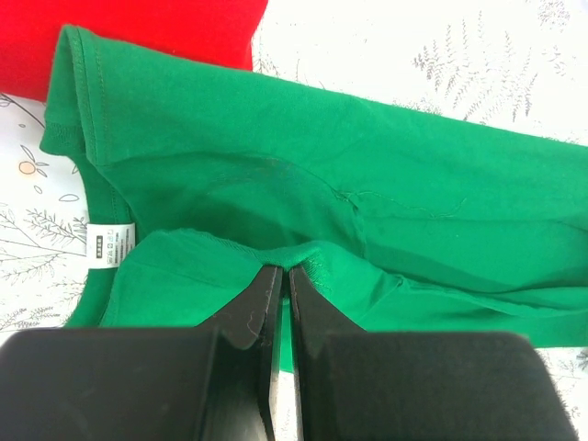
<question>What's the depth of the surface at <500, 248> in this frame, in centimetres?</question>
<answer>38.7 cm, roughly.</answer>
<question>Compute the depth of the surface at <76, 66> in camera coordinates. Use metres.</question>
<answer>0.158 m or so.</answer>
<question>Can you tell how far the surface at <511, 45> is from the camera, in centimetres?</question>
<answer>Close to 34.0 cm.</answer>
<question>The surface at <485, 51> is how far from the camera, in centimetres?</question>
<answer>I'd estimate 33.1 cm.</answer>
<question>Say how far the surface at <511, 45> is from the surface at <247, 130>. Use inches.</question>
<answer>Around 11.3 in, point to point.</answer>
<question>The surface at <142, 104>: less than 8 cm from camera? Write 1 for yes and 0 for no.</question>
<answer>0</answer>
